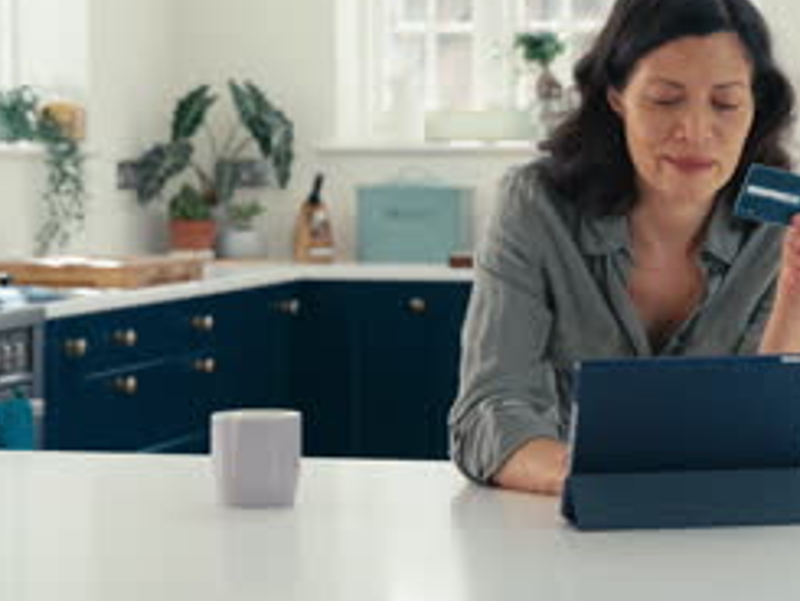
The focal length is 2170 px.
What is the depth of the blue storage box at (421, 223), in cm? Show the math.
Opposite edges: (354, 223), (472, 223)
Physical size ≈ 37.6 cm
Size in pixels = 472 - 354 = 118 px
Distance from the camera = focal length × physical size / size in pixels = 2170 × 37.6 / 118 = 691.5 cm
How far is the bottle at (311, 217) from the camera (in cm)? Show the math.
Opposite edges: (317, 171), (320, 262)
Physical size ≈ 28.8 cm
Size in pixels = √((320 - 317)² + (262 - 171)²) = 91 px
Distance from the camera = focal length × physical size / size in pixels = 2170 × 28.8 / 91 = 686.8 cm
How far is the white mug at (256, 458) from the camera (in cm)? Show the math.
Opposite edges: (256, 408), (256, 508)
Physical size ≈ 9.5 cm
Size in pixels = 508 - 408 = 100 px
Distance from the camera = focal length × physical size / size in pixels = 2170 × 9.5 / 100 = 206.2 cm
